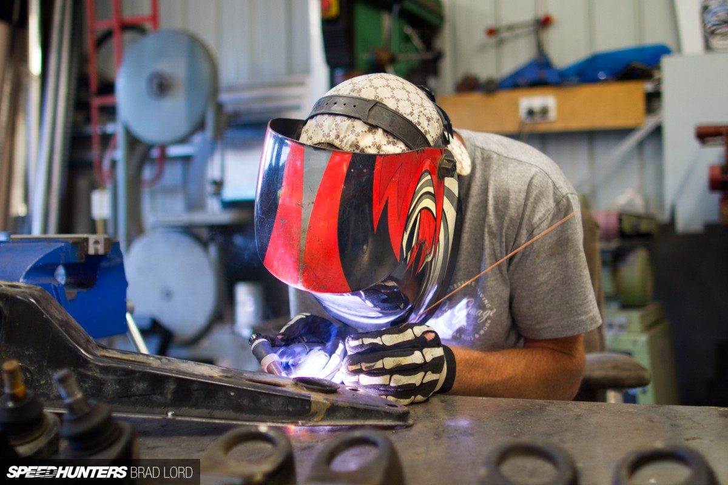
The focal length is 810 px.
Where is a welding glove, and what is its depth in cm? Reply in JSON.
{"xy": [399, 363], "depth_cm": 100.1}
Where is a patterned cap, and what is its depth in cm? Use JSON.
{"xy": [372, 134], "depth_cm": 105.6}
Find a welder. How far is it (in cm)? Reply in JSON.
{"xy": [421, 251], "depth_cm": 107.2}
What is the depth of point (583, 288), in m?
1.209
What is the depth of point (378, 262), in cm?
101.1
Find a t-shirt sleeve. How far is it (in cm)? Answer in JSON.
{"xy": [552, 269], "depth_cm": 121.3}
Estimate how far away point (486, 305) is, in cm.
125.6
